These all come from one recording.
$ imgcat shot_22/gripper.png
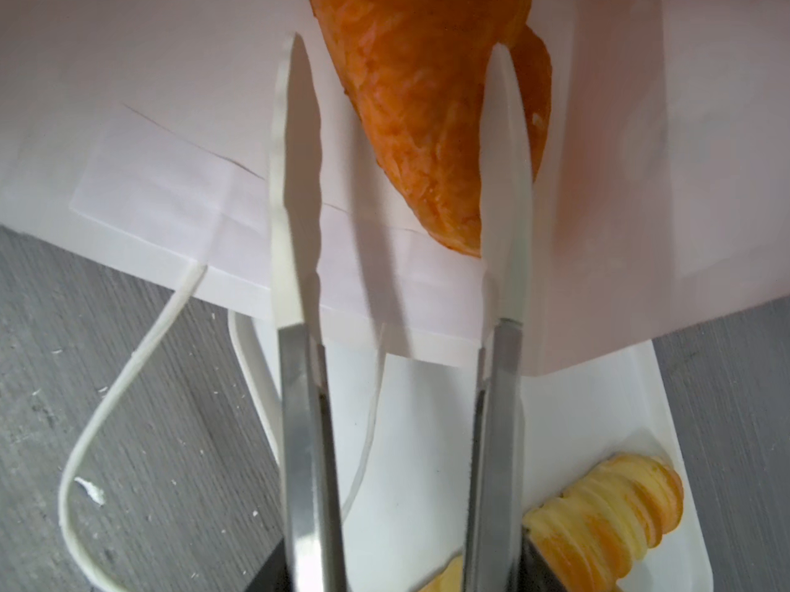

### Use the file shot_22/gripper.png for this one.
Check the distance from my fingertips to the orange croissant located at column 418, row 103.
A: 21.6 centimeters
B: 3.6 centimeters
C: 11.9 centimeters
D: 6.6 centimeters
C

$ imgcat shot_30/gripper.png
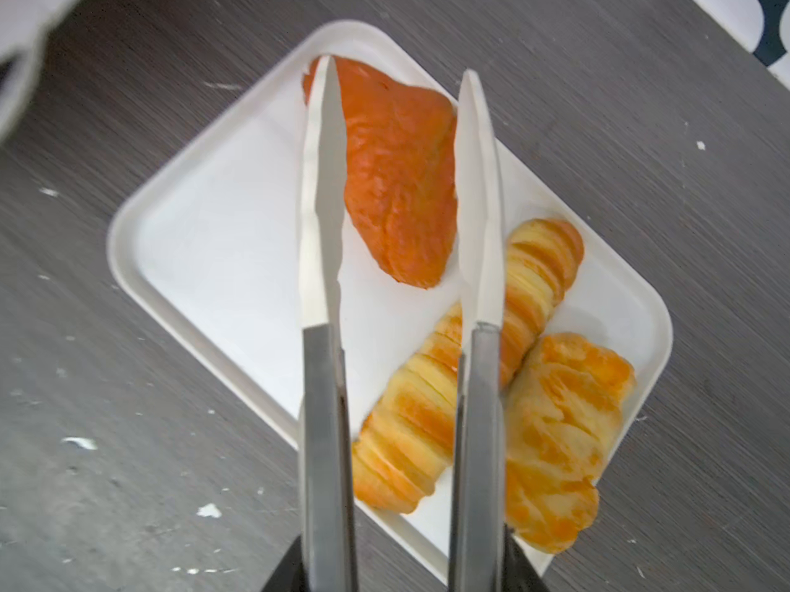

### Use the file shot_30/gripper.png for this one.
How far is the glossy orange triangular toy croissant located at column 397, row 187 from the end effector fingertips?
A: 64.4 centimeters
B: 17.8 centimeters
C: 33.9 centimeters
B

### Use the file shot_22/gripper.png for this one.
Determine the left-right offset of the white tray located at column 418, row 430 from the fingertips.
Right by 0.8 centimeters

